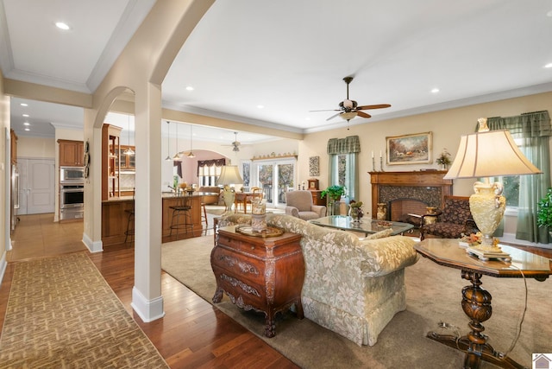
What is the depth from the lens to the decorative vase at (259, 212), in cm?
226.6
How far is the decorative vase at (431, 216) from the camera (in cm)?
511.7
